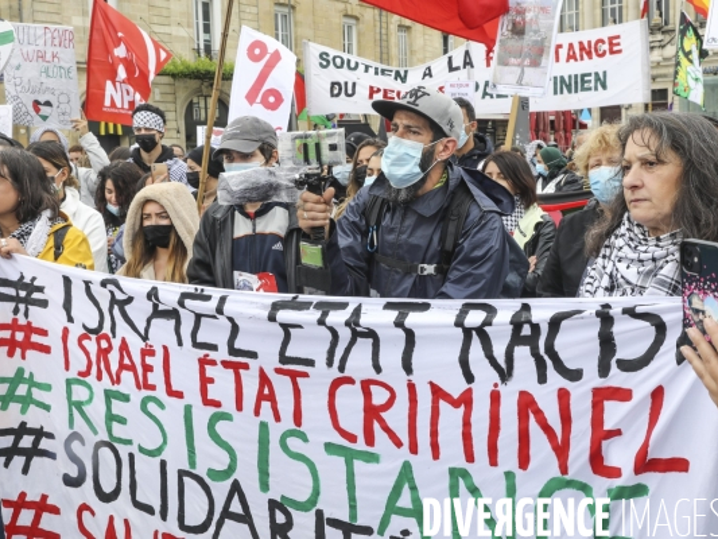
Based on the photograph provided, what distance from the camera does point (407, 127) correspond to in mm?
3322

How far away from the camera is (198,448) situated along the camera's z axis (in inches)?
122

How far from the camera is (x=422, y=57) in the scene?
3422 cm

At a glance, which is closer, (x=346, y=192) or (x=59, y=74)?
(x=346, y=192)

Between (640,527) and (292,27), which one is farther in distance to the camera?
(292,27)

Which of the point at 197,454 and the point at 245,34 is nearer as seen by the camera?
the point at 197,454

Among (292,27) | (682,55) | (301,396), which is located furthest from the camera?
(292,27)

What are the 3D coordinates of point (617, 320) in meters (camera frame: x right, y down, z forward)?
(0.72, 0.14, 2.47)

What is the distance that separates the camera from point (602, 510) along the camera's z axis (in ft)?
7.86

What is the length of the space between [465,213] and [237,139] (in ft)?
3.53

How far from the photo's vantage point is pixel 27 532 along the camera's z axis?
360 centimetres

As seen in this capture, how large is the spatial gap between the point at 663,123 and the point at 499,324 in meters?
0.73

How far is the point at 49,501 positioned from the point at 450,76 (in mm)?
6320

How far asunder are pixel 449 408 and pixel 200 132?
1227 cm

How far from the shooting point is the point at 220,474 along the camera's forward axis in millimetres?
3035

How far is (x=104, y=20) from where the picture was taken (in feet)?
27.5

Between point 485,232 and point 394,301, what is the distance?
53 centimetres

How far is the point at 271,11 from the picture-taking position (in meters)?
28.7

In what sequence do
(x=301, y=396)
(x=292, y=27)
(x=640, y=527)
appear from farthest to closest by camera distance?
(x=292, y=27) → (x=301, y=396) → (x=640, y=527)

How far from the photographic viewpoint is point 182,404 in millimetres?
3166

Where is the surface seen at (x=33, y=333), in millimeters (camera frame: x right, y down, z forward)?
(-1362, 267, 3733)

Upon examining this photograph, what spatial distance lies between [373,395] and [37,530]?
1694mm

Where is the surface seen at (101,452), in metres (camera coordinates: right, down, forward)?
(-0.98, 0.69, 3.40)
